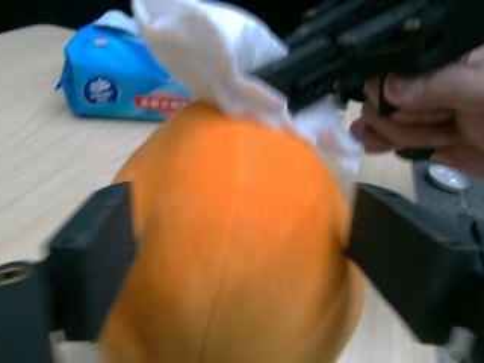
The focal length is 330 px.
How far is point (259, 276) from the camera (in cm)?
8.9
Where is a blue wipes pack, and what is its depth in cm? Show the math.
Position in the image: (118, 86)
Endpoints: (77, 32), (144, 118)
Size in the image = √((144 - 77)² + (118 - 32)²) = 109 px
Actual size ≈ 10.2 cm
Distance from the camera = focal length · actual size / size in the image = 330 · 10.2 / 109 = 30.9 cm
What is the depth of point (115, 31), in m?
0.32
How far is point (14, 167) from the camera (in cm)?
26.5
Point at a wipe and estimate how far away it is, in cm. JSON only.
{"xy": [212, 43], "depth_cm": 11.7}
